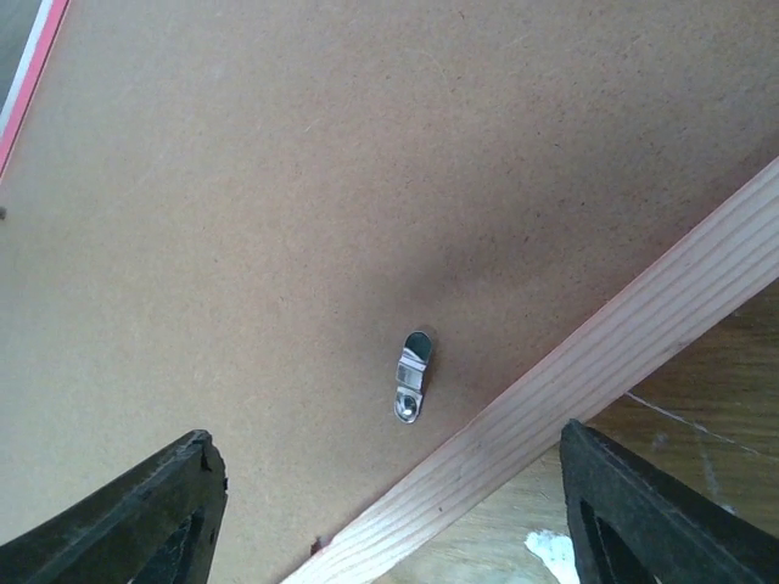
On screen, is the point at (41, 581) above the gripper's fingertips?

No.

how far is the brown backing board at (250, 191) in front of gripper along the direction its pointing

10 cm forward.

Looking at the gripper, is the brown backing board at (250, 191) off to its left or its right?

Left, no doubt.

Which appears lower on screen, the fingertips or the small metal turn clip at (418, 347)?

The fingertips are lower in the image.

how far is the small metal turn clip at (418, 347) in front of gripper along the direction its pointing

4 cm forward.

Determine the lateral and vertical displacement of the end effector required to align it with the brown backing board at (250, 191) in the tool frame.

It's 5 cm left and 3 cm up.

